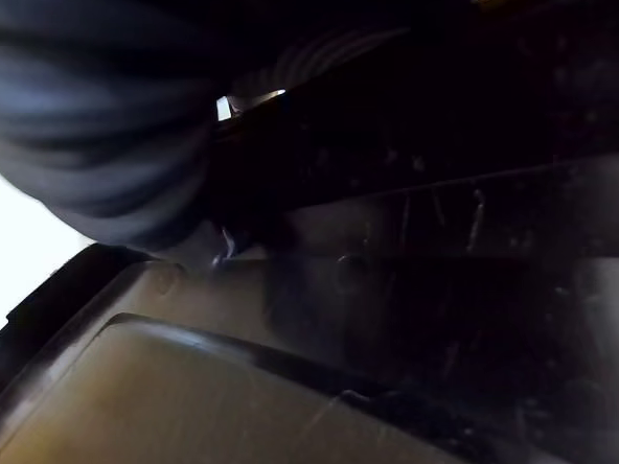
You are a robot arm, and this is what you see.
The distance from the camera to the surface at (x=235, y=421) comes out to 7.5 cm.
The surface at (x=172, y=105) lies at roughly 5.8 cm from the camera.
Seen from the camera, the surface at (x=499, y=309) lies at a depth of 6.4 cm.
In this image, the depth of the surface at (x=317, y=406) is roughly 6.8 cm.
